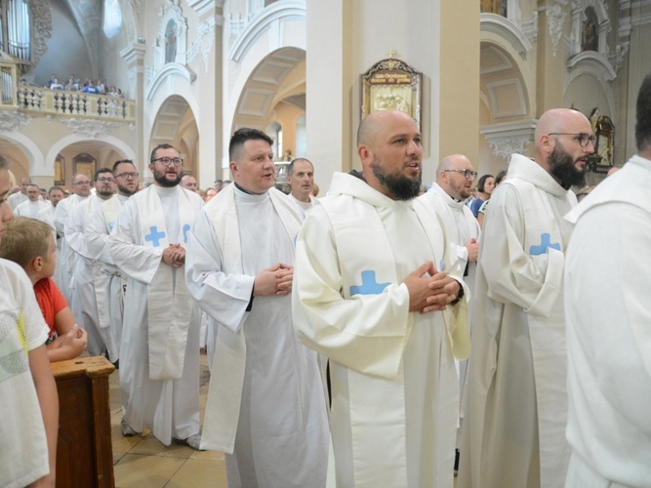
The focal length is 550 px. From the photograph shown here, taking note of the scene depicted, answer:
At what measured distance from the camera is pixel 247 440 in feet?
9.58

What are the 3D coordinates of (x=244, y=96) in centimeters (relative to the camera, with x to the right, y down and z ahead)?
(-177, -323, 1196)

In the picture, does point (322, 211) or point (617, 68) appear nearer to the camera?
point (322, 211)

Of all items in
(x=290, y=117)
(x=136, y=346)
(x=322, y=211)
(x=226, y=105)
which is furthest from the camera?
(x=290, y=117)

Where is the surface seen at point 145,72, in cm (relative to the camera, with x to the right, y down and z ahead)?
(-578, -551, 1763)

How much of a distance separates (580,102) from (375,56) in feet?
25.7

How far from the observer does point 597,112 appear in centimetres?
1396

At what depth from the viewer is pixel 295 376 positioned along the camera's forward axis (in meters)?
2.86

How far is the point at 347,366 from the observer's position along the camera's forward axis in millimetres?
2023

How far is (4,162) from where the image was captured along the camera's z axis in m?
1.65

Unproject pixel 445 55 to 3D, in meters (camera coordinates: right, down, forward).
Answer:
(1.63, -2.56, 7.43)

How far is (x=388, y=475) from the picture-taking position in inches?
78.3

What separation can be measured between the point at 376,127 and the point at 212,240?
4.04 ft

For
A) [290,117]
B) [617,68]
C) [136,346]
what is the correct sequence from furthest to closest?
[290,117], [617,68], [136,346]

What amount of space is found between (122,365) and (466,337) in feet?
8.94

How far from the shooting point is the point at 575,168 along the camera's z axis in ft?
9.15

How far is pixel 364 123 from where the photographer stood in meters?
2.25

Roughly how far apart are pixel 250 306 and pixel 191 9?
43.0 feet

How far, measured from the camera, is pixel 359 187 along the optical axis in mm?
2225

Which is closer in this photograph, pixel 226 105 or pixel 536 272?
pixel 536 272

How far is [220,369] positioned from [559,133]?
213cm

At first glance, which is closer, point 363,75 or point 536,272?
point 536,272

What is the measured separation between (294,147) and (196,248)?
703 inches
